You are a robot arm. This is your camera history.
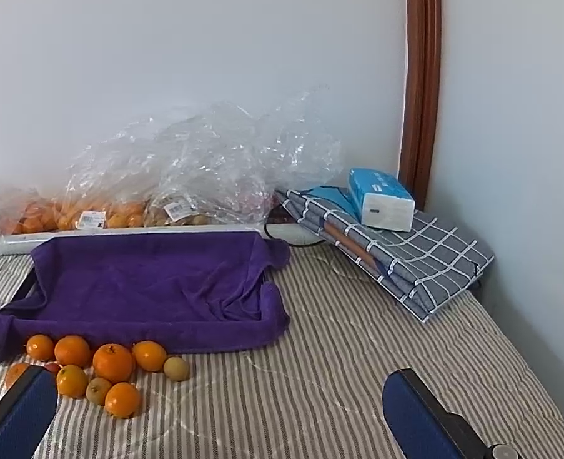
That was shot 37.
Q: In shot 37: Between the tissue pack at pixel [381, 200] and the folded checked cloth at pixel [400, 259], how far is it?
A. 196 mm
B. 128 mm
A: B
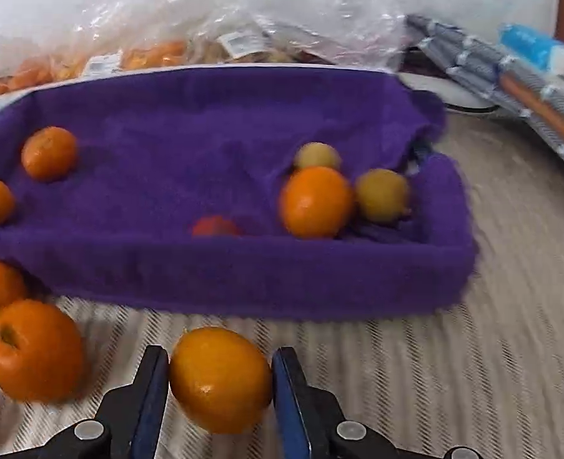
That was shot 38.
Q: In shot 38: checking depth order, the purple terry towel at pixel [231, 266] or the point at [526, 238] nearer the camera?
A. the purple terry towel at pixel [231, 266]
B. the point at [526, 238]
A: A
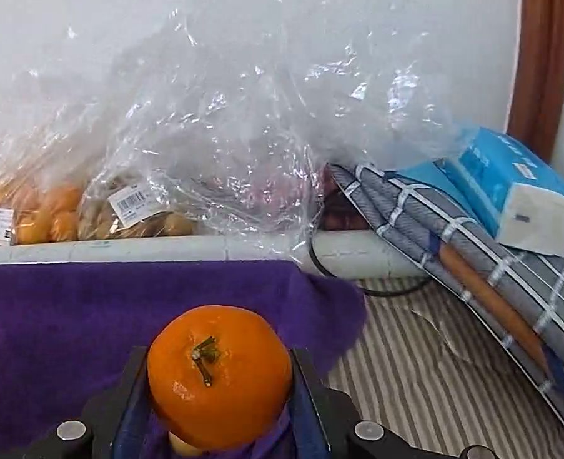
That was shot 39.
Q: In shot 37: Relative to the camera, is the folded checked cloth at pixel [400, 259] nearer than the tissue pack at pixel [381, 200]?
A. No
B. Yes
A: B
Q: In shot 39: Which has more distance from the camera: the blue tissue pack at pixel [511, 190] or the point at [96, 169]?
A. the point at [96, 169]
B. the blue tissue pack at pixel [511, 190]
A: A
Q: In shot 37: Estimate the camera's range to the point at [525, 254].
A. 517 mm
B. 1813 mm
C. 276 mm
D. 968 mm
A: A
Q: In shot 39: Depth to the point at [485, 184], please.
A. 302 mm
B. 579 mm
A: A
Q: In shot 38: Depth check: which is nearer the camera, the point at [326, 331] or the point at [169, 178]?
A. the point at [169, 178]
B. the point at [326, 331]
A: B
